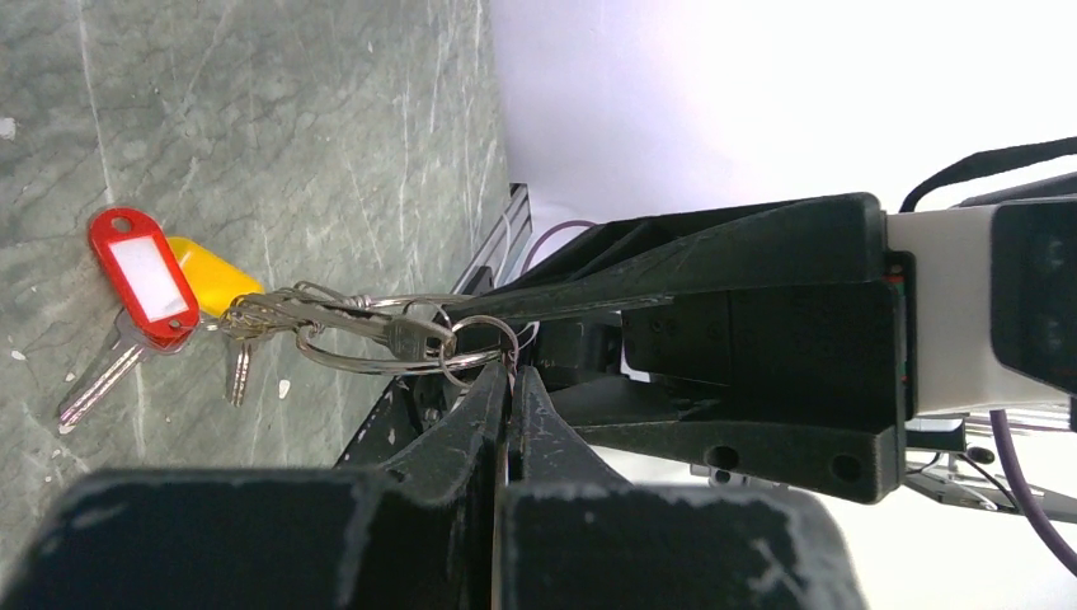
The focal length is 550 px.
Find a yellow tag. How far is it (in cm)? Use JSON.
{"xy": [216, 277], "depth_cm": 22.1}
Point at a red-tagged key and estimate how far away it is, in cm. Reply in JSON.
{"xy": [142, 273], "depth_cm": 19.4}
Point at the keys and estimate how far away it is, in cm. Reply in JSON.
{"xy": [238, 371], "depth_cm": 24.4}
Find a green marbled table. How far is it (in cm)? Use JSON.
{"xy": [254, 115], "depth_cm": 25.5}
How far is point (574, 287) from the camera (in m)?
0.163
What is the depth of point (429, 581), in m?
0.050
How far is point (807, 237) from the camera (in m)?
0.142
